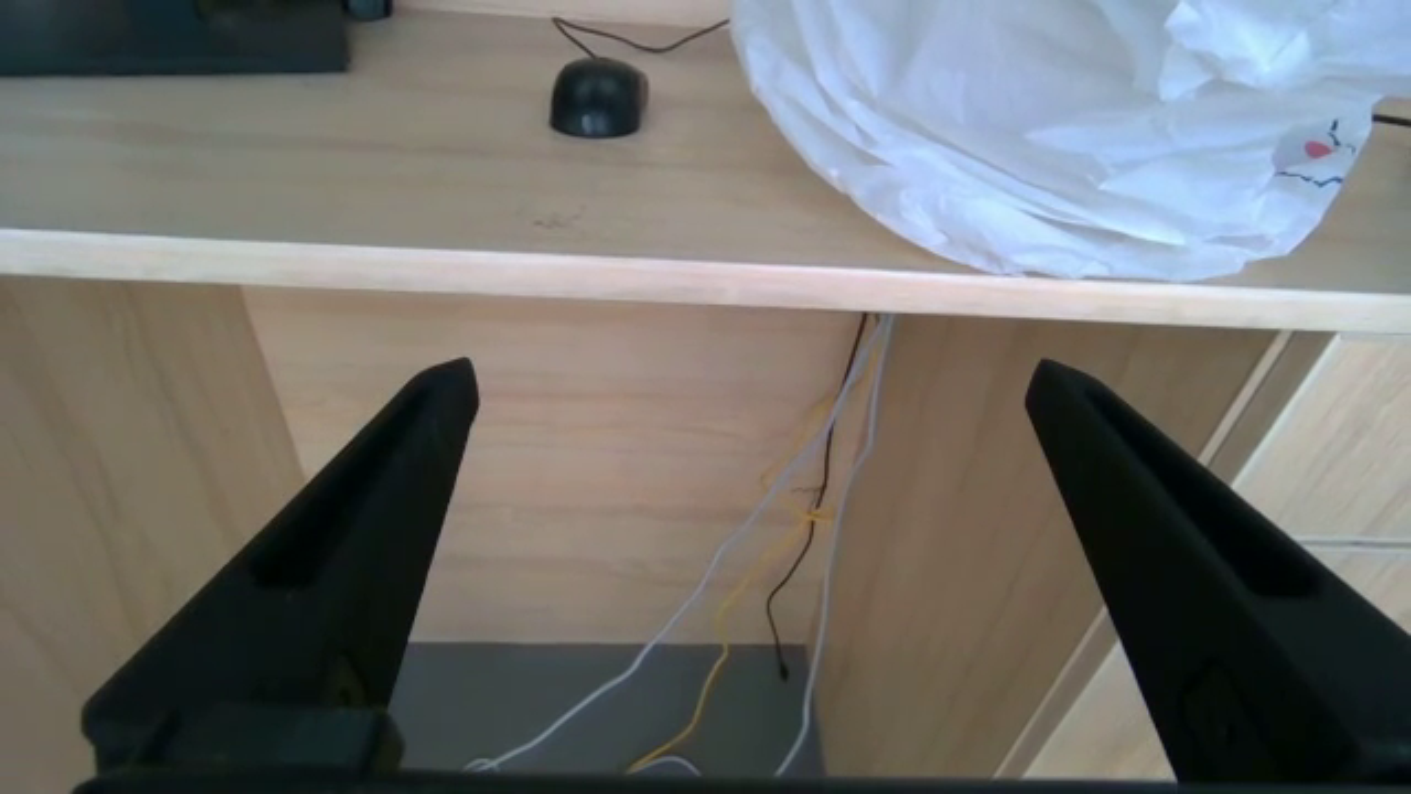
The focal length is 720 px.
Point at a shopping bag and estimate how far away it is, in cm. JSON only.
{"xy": [1083, 111], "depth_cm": 23.3}
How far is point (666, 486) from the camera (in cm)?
92.8
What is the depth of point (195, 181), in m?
0.321
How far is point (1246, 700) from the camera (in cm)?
7.8
